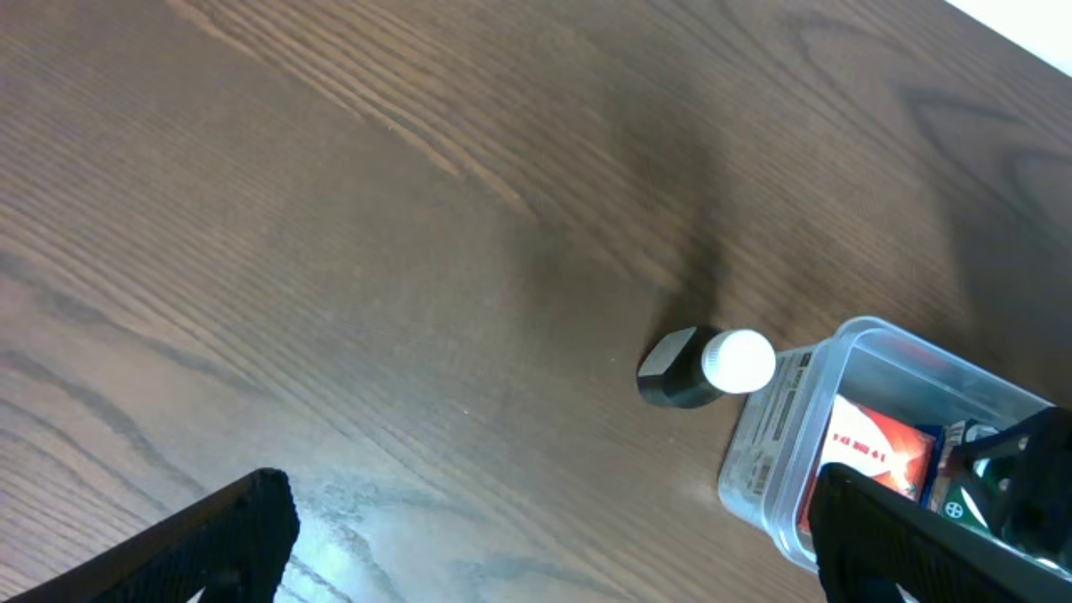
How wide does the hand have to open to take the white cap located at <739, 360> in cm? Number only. 3.3
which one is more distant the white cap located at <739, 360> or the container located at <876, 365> container
